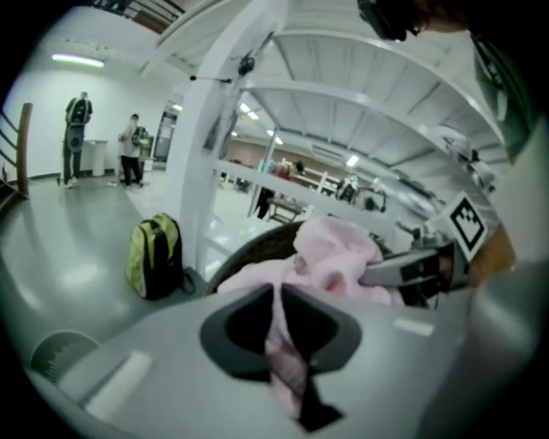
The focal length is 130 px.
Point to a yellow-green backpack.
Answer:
(156, 256)

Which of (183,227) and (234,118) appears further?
(183,227)

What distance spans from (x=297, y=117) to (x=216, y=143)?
0.518 m

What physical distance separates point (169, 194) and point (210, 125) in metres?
0.426

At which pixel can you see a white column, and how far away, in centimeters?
(202,154), 54.9 centimeters

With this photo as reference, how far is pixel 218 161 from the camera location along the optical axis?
1.852 ft

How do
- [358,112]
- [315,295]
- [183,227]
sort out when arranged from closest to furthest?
[315,295]
[358,112]
[183,227]

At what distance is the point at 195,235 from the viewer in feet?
2.327

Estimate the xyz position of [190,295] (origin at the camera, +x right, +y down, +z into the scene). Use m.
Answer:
(-0.487, 0.431, 0.594)

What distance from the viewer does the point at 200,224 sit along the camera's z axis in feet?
2.253

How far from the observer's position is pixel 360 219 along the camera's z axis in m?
0.394

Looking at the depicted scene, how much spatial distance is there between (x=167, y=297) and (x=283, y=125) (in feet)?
4.549

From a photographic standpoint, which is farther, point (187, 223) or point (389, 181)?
point (187, 223)

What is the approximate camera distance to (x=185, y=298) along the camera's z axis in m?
0.569

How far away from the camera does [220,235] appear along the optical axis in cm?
75.1

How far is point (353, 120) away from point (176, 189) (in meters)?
0.957

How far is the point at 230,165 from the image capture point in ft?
1.769

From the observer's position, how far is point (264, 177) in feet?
1.619

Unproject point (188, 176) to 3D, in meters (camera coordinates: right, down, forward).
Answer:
(-0.420, -0.211, 0.536)
